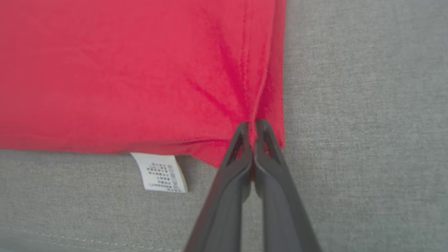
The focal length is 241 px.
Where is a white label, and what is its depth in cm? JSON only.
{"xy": [161, 172], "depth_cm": 12.6}
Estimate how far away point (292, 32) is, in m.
0.132
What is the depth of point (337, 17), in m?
0.129
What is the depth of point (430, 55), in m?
0.112
